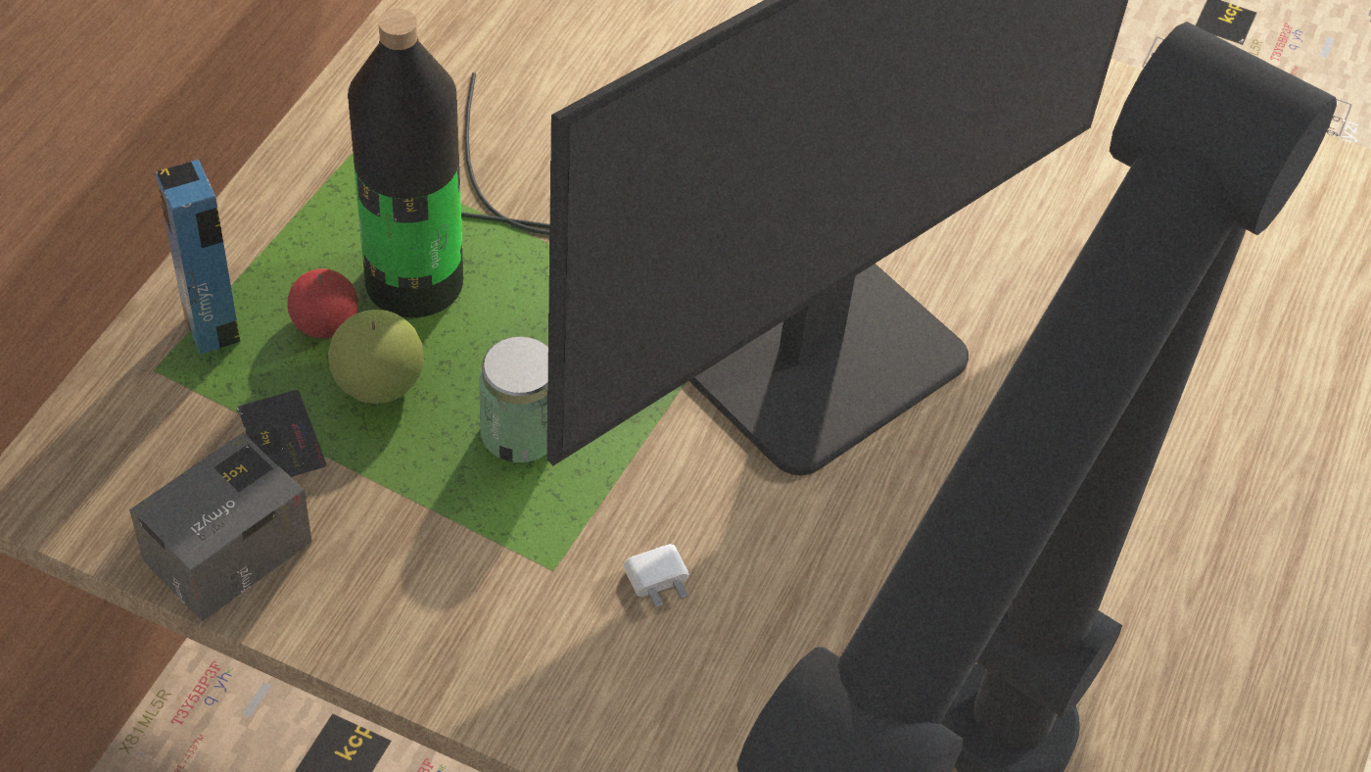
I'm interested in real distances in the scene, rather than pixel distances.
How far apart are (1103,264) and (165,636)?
1.832 meters

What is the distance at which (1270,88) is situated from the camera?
3.508 feet

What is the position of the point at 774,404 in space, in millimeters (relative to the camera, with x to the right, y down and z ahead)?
(77, 16, 1832)

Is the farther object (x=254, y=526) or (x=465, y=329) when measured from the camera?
(x=465, y=329)

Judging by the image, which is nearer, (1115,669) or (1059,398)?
(1059,398)

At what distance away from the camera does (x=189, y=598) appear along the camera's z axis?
166.6cm

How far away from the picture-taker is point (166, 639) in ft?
8.722

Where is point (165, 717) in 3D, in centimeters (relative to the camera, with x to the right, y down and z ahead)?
(-64.8, 41.3, 264.5)

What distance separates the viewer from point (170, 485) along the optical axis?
1.665m

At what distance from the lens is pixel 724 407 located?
1.827m

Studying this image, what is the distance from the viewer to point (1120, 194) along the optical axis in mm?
1095

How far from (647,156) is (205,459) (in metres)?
0.475

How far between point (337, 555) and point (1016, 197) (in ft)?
2.413

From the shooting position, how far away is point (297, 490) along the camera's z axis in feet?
5.478

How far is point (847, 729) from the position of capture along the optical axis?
1.058 metres

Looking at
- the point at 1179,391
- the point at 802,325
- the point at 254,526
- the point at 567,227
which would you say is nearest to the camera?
the point at 1179,391

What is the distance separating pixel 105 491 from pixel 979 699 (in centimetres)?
73.1
